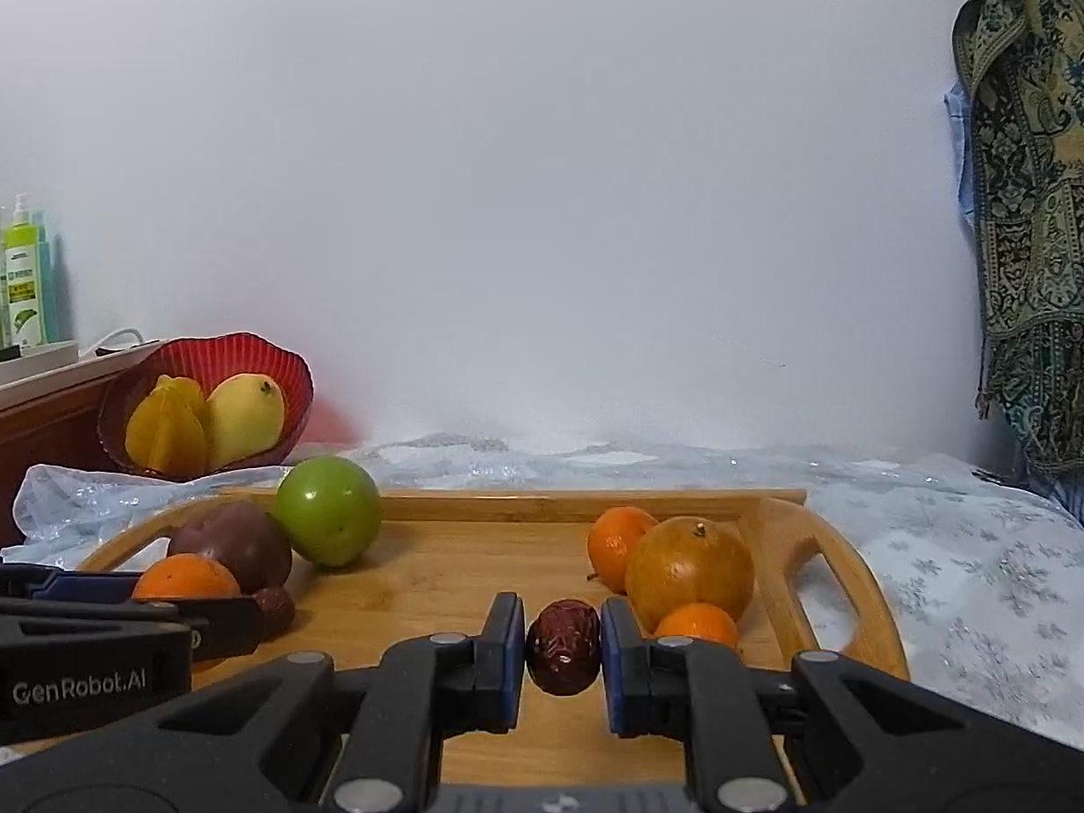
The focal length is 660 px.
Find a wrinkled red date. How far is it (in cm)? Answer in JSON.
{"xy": [563, 641], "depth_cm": 12.8}
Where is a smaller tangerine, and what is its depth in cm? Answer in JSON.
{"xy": [612, 538], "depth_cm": 29.7}
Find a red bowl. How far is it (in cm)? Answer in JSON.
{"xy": [205, 358], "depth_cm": 63.2}
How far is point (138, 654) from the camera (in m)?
0.108
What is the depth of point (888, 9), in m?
0.528
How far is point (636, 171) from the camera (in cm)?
61.3
